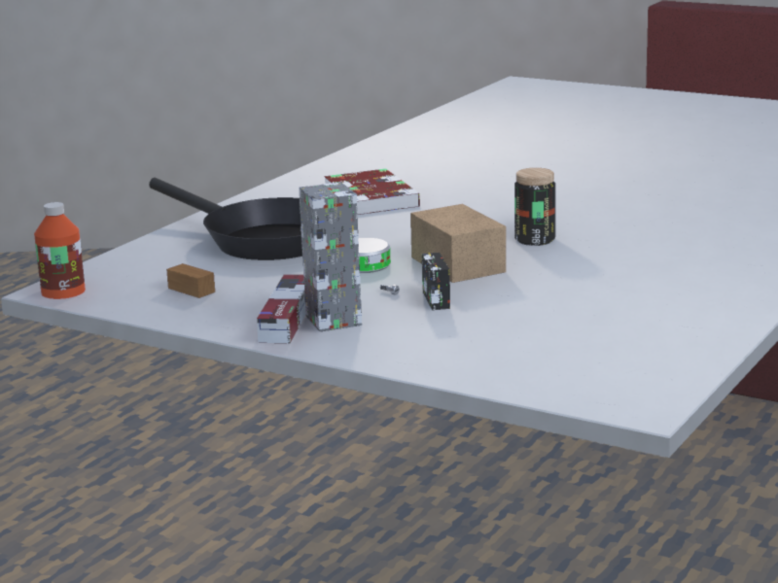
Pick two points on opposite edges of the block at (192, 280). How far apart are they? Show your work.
Real size: about 8.1 cm
Edges: (167, 273), (214, 287)
Size in the image = sqrt((214 - 167)^2 + (287 - 273)^2) = 49 px
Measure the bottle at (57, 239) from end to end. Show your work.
Real size: about 15.3 cm
Edges: (53, 202), (64, 299)
Size in the image = sqrt((64 - 53)^2 + (299 - 202)^2) = 98 px
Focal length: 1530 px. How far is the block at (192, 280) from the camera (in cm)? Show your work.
Distance from the camera = focal length * real size / size in the image = 1530 * 8.1 / 49 = 252.9 cm
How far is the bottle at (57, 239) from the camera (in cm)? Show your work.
Distance from the camera = focal length * real size / size in the image = 1530 * 15.3 / 98 = 238.9 cm
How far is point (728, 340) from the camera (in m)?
2.147
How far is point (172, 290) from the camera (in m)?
2.420
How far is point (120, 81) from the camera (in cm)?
538.0
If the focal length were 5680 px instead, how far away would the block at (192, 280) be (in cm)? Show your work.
Distance from the camera = focal length * real size / size in the image = 5680 * 8.1 / 49 = 938.9 cm
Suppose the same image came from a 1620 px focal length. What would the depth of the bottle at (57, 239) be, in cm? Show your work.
Distance from the camera = focal length * real size / size in the image = 1620 * 15.3 / 98 = 252.9 cm
